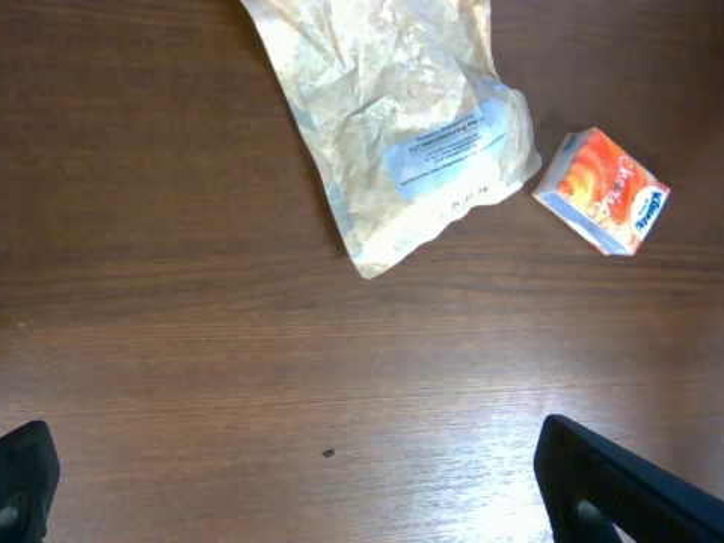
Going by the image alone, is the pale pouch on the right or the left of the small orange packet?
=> Left.
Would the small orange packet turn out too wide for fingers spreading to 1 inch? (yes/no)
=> Yes.
